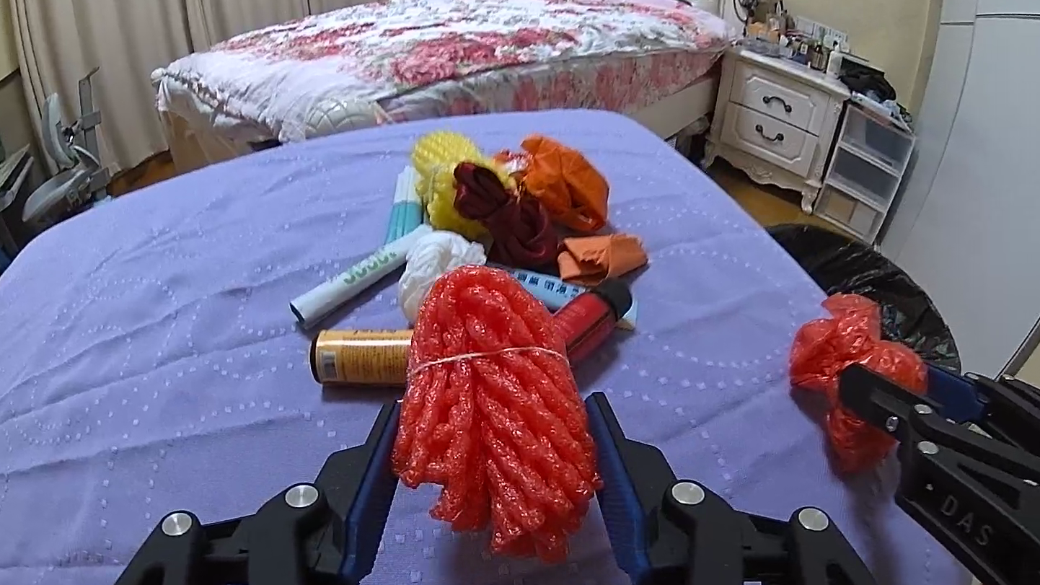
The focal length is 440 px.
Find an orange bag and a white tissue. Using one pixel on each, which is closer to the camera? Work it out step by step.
Orange bag: pixel (560, 178), depth ~ 24.7 cm
White tissue: pixel (436, 253), depth ~ 19.3 cm
Depths: 19.3 < 24.7
Answer: white tissue
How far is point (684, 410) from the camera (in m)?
0.17
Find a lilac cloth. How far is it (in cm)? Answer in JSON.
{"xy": [128, 376], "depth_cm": 18.0}
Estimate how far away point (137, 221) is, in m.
0.31
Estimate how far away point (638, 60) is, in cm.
95.1
